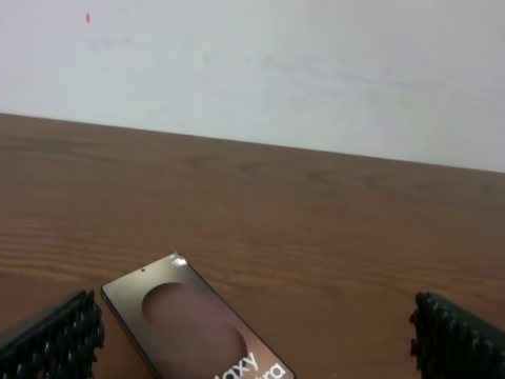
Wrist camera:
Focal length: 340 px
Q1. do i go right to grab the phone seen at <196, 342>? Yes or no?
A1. No

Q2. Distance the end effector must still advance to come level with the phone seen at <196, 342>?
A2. 4.4 inches

